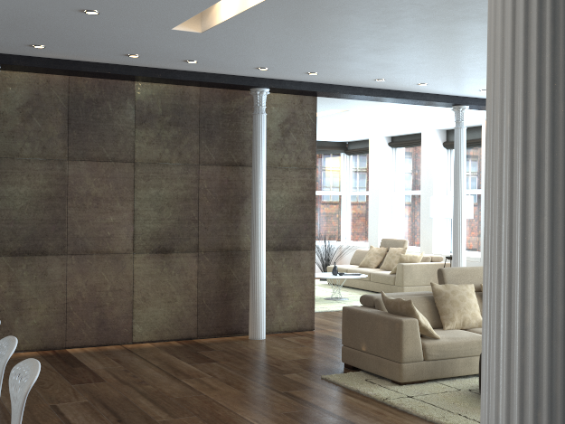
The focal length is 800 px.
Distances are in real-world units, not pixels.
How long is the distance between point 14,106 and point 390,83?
13.8 ft

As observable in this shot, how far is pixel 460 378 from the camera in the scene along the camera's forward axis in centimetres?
715

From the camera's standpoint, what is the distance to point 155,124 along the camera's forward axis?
900 cm

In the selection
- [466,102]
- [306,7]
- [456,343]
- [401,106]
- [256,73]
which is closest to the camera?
[306,7]

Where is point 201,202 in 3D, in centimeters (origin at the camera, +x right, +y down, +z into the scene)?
(-93, -10, 925)

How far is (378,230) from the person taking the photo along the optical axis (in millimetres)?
16595

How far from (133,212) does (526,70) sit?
26.0 ft

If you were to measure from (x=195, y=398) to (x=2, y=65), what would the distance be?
3871mm

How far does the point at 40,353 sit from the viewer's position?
8.34m

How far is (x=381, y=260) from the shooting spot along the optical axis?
581 inches

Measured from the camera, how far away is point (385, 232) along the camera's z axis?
16653 mm

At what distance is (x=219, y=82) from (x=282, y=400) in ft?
12.8

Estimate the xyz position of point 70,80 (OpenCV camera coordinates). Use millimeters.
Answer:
(-2253, -1402, 8576)

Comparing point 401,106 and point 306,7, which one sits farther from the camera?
point 401,106

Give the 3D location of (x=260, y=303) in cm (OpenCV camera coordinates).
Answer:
(-25, 105, 926)

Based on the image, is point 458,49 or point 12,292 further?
point 12,292

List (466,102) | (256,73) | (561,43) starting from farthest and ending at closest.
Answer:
1. (466,102)
2. (256,73)
3. (561,43)

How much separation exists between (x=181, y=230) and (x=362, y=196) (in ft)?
29.9

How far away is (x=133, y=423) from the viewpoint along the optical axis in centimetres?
573

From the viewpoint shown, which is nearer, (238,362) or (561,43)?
(561,43)

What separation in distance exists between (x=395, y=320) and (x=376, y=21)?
2.53 metres

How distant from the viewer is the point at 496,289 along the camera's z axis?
1268 millimetres

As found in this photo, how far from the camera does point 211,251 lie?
9328 millimetres
